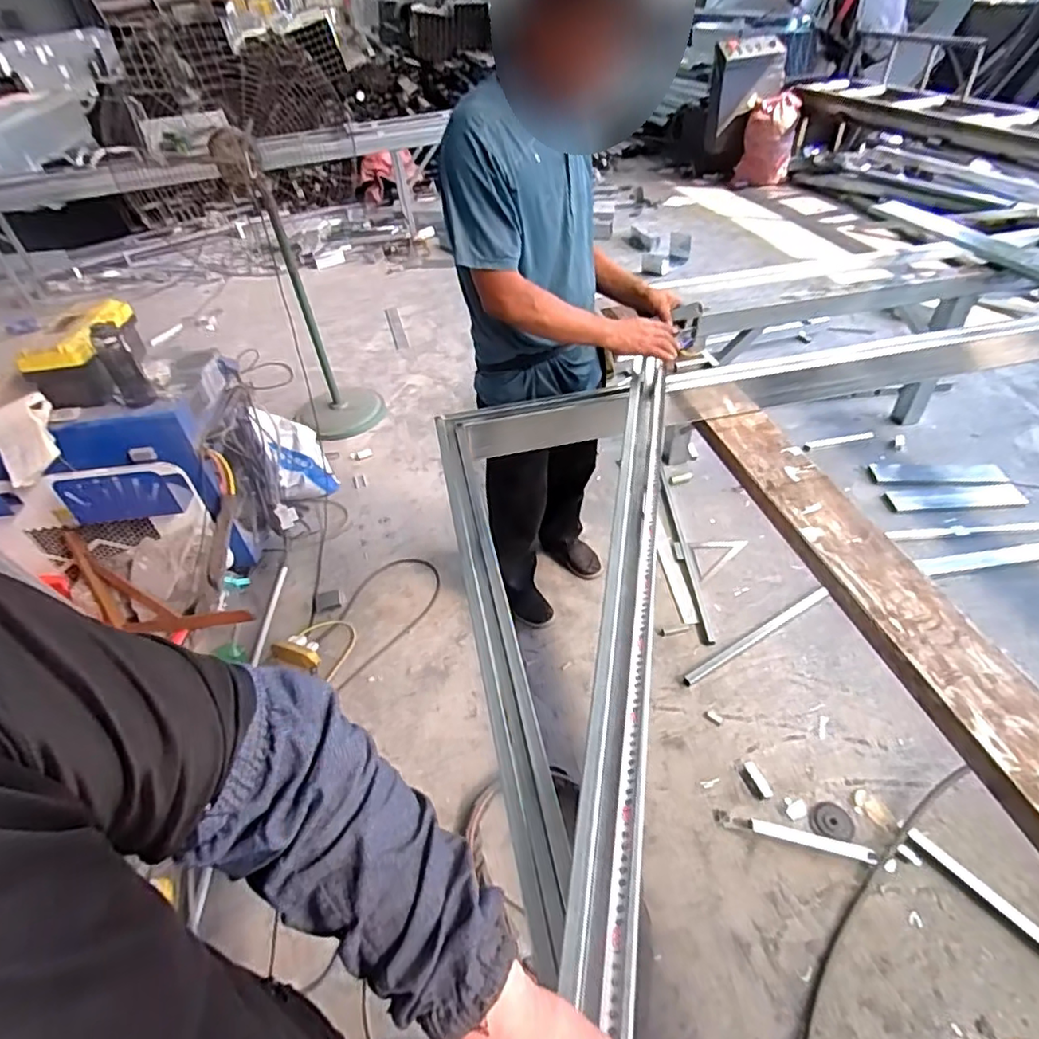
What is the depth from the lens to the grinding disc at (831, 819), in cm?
138.5
